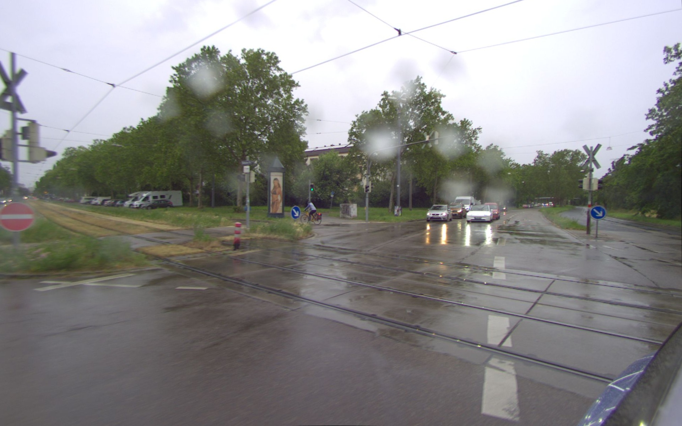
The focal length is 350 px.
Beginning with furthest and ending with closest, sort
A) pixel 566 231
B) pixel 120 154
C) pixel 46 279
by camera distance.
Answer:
1. pixel 120 154
2. pixel 566 231
3. pixel 46 279

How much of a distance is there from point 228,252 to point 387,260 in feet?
14.6

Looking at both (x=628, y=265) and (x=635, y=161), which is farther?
(x=635, y=161)

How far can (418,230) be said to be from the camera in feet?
59.0

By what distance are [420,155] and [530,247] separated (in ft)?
92.4

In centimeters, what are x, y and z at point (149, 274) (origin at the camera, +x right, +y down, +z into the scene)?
(-373, 125, 702)

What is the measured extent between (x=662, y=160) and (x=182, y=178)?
227 ft

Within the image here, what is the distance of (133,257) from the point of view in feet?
27.0

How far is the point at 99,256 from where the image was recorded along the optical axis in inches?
298

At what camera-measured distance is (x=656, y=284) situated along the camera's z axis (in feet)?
21.8

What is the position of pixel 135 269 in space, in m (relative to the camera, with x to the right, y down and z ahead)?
(-4.46, 1.29, 7.84)

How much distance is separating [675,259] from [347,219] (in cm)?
2086

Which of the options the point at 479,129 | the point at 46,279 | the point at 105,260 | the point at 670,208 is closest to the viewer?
the point at 46,279

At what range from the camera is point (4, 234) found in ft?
37.4

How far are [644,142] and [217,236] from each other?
47510 millimetres

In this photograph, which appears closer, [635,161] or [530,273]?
[530,273]

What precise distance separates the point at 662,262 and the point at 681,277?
190 cm

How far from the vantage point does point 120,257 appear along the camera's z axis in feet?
27.2

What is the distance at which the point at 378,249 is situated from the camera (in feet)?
35.9

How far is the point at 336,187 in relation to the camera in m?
54.1

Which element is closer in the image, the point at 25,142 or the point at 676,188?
the point at 25,142

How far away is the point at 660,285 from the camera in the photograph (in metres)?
6.56

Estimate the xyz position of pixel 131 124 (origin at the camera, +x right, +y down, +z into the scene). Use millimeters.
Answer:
(-39954, -15856, 68766)
